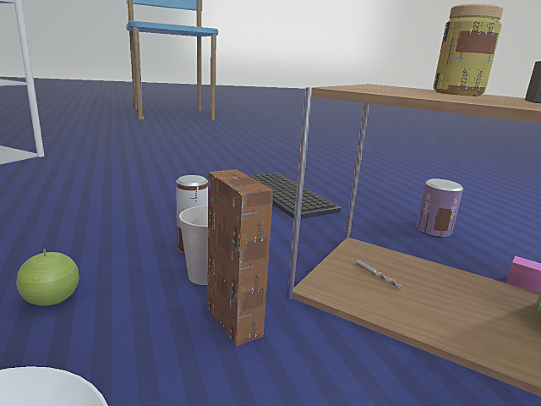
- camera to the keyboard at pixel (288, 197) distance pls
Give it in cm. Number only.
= 94.9
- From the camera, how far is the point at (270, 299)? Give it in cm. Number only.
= 57.0
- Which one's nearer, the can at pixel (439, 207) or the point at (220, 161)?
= can at pixel (439, 207)
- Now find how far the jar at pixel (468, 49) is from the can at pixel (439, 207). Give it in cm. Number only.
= 37.8
